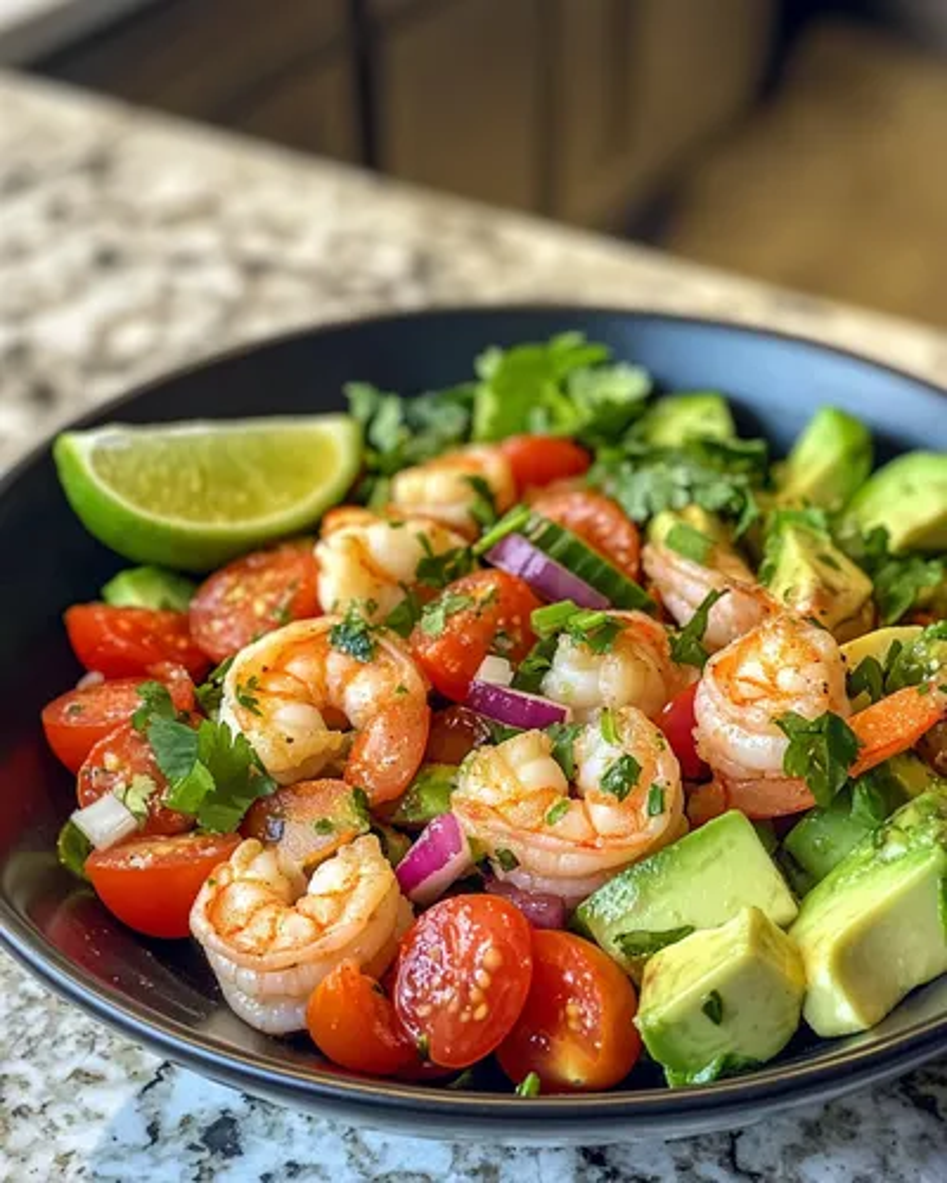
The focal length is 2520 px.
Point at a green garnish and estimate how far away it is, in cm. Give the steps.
Pixel: (820, 753)
Edge pixels: (801, 715), (834, 796)
Size in pixels = √((834 - 801)² + (796 - 715)²) = 87 px
True size ≈ 1.3 cm
Distance = focal length · true size / size in pixels = 2520 · 1.3 / 87 = 37.7 cm
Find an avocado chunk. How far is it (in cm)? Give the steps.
Pixel: (685, 893)
Edge pixels: (583, 933), (770, 860)
Size in pixels = √((770 - 583)² + (933 - 860)²) = 201 px
True size ≈ 3.1 cm
Distance = focal length · true size / size in pixels = 2520 · 3.1 / 201 = 38.9 cm
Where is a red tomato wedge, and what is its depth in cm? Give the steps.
Pixel: (462, 978)
Edge pixels: (439, 1063), (488, 895)
Size in pixels = √((488 - 439)² + (1063 - 895)²) = 175 px
True size ≈ 2.6 cm
Distance = focal length · true size / size in pixels = 2520 · 2.6 / 175 = 37.4 cm
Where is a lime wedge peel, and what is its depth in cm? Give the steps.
Pixel: (207, 483)
Edge pixels: (67, 498), (358, 467)
Size in pixels = √((358 - 67)² + (498 - 467)²) = 293 px
True size ≈ 5.6 cm
Distance = focal length · true size / size in pixels = 2520 · 5.6 / 293 = 48.2 cm
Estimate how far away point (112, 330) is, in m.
0.636
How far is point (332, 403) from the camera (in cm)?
52.3
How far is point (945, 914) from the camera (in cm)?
36.9
